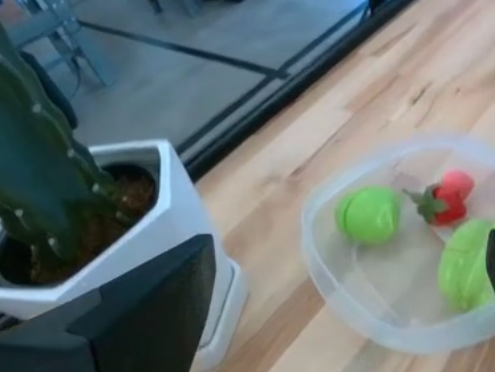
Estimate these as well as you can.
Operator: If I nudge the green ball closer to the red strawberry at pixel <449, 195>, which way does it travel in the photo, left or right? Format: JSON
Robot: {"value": "right"}
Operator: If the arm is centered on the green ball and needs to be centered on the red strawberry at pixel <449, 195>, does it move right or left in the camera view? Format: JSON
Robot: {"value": "right"}
